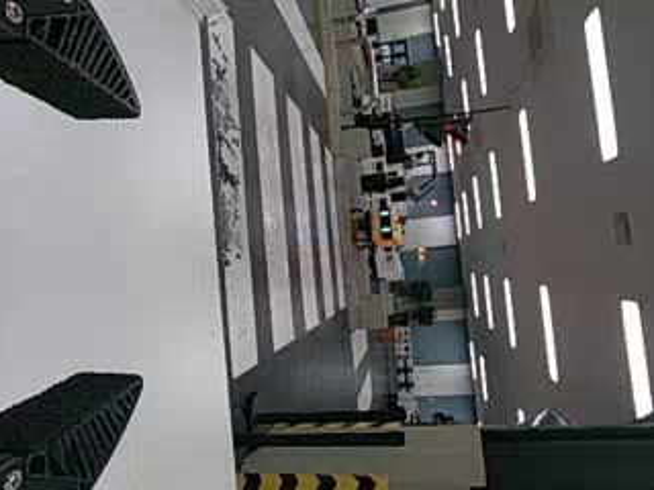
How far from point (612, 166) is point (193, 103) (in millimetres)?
4122

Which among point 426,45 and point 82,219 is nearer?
point 82,219

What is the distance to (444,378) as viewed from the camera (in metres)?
12.231

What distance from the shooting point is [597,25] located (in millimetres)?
3763

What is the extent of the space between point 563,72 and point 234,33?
3577mm

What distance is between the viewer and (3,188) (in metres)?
0.283

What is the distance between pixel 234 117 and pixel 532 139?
15.205ft

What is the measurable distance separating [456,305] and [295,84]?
29.807 ft

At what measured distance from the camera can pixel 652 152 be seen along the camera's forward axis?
125.04 inches

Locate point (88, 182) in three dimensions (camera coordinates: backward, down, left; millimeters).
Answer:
(-366, -53, 203)

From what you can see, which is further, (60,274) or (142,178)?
(142,178)

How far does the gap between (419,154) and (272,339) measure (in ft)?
30.483

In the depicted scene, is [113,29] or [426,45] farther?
[426,45]

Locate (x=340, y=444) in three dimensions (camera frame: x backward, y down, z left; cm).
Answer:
(-210.6, 94.6, -6.0)

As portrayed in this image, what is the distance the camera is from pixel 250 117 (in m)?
3.098

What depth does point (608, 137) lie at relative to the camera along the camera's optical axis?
3775mm

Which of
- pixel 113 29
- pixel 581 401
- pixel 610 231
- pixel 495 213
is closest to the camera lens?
pixel 113 29

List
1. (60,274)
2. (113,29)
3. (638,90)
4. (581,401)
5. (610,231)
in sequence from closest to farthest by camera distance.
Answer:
(60,274) → (113,29) → (638,90) → (610,231) → (581,401)

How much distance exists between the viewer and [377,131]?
8.973 metres

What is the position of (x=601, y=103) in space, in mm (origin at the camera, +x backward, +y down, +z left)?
(-3805, -1193, -2299)

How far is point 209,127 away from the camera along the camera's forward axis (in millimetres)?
2410

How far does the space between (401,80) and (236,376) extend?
33.751 ft

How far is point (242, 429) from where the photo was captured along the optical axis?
2328 millimetres
